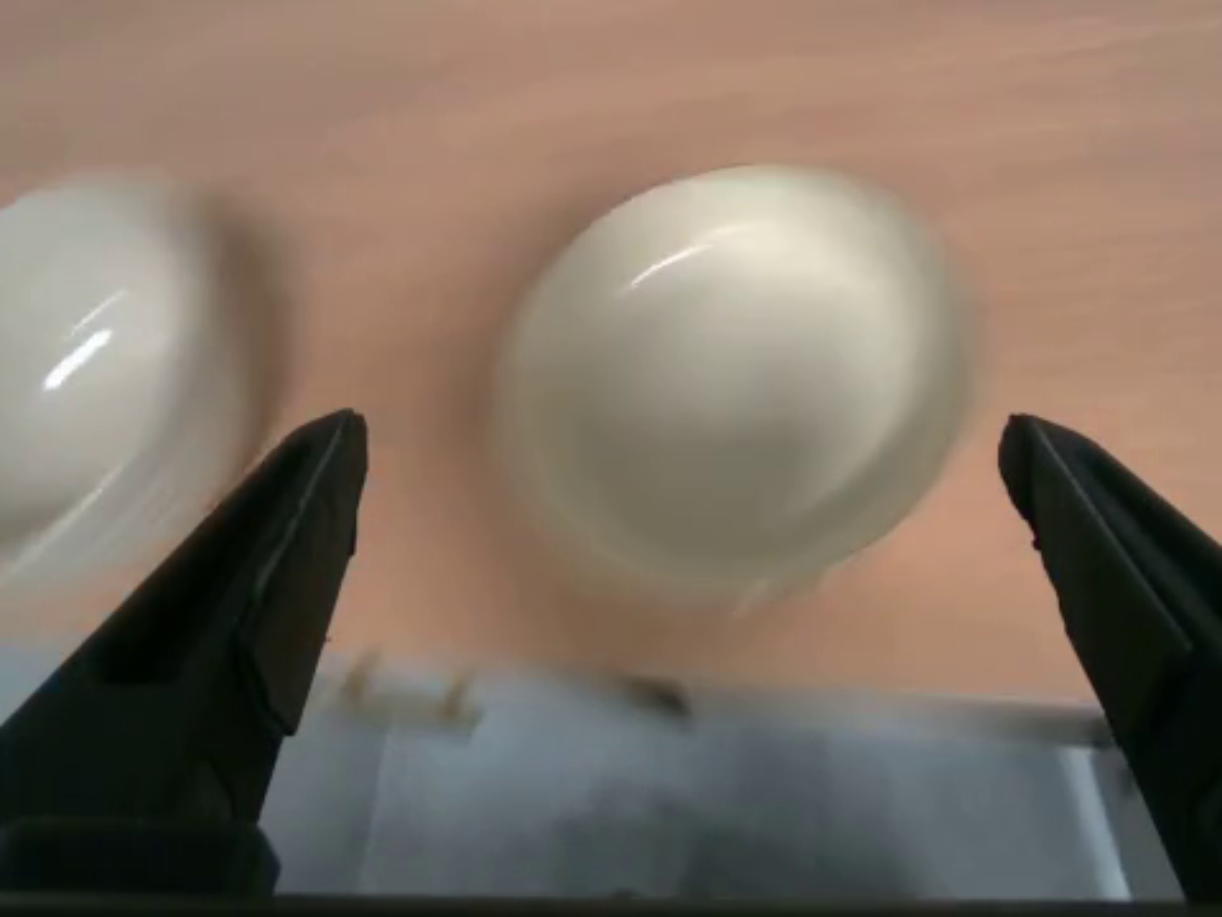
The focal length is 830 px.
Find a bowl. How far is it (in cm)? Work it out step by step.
Position in the image: (737, 380)
Endpoints: (531, 508), (941, 251)
Size in pixels = √((941 − 531)² + (508 − 251)²) = 484 px
Real size ≈ 14.2 cm
Depth = focal length × real size ÷ size in pixels = 830 × 14.2 ÷ 484 = 24.4 cm
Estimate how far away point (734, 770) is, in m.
0.982
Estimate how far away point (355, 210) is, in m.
0.342
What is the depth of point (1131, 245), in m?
0.245
